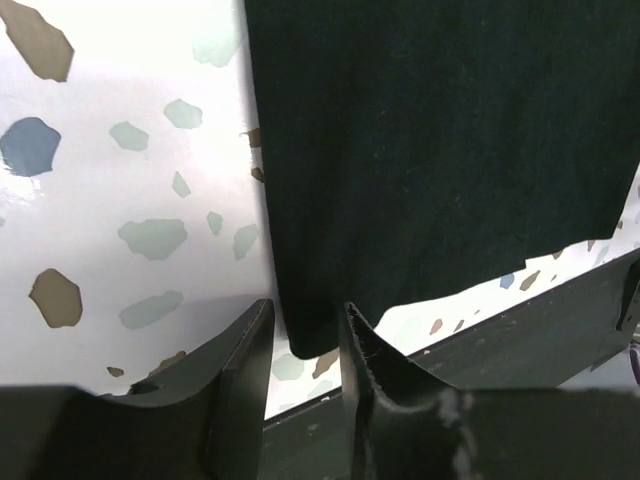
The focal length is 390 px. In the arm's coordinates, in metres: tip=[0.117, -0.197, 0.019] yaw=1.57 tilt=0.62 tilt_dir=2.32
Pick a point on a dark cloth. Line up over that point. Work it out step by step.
Dark cloth: pixel (450, 140)
Spot straight below the gripper: (292, 293)
Error right in the picture: about 0.076 m
Error up in the picture: about 0.055 m
Picture right, in the arm's axes = (cos(yaw), sin(yaw)) = (cos(1.57), sin(1.57)) = (0.001, 1.000)
Picture up, in the arm's axes = (-sin(yaw), cos(yaw)) = (-1.000, 0.001)
Move = error right * picture right + error up * picture up = 0.076 * (0.001, 1.000) + 0.055 * (-1.000, 0.001) = (-0.055, 0.076) m
New position = tip + move = (0.117, -0.197) + (-0.055, 0.076) = (0.062, -0.121) m
Distance to move = sqrt((-0.055)^2 + 0.076^2) = 0.094 m
Lined up to begin with (within 0.02 m)? 0.094 >= 0.02, so no
